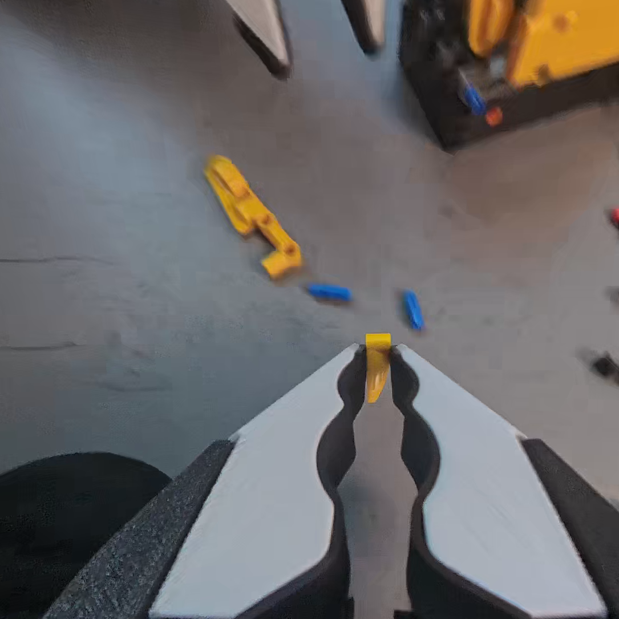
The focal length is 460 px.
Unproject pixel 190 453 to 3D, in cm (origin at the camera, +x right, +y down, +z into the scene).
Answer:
(-4.2, 5.5, 17.1)

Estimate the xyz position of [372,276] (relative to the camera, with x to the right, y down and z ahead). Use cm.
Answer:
(2.8, -1.1, 19.2)

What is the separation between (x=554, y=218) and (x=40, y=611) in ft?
0.763

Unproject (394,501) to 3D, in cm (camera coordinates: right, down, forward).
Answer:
(3.1, 7.0, 15.4)

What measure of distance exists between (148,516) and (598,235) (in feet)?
0.651

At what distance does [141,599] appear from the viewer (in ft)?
0.206

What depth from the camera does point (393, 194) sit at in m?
0.207

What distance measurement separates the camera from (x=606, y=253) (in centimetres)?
18.4

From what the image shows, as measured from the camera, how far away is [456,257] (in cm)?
19.1

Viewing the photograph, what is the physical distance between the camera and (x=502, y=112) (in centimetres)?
20.1

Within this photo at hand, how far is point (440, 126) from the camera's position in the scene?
21.0cm

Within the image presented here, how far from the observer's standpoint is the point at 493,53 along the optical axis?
188 mm

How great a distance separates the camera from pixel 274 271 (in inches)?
7.56

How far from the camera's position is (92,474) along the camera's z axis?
155mm
